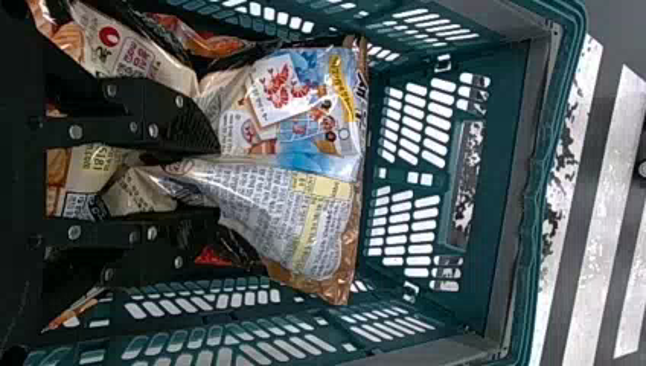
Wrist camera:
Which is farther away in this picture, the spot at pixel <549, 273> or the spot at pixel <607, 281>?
The spot at pixel <607, 281>
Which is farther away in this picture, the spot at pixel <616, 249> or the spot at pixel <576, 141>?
The spot at pixel <616, 249>
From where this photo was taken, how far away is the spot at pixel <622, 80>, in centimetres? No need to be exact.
227 centimetres
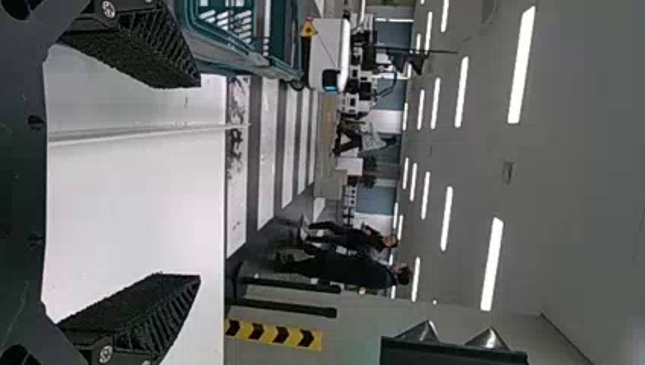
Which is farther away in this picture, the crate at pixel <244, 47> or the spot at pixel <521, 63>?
The spot at pixel <521, 63>
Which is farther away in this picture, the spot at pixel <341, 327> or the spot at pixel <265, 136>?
The spot at pixel <265, 136>
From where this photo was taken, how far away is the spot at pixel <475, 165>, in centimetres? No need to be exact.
506 centimetres
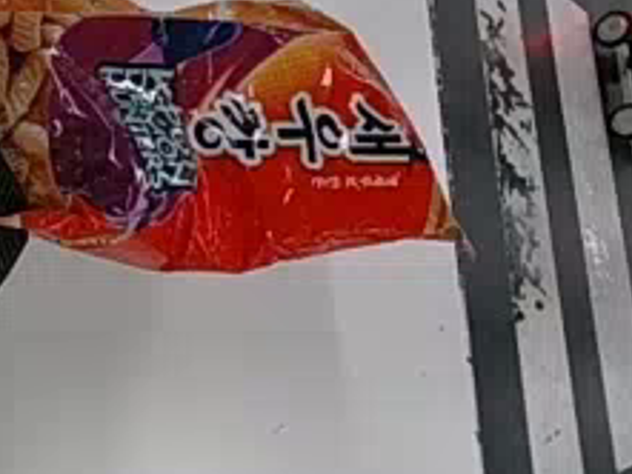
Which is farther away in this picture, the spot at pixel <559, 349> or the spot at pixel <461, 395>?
The spot at pixel <559, 349>
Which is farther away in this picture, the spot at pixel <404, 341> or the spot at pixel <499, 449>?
The spot at pixel <499, 449>
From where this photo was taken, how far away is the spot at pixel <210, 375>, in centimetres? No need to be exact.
32 centimetres
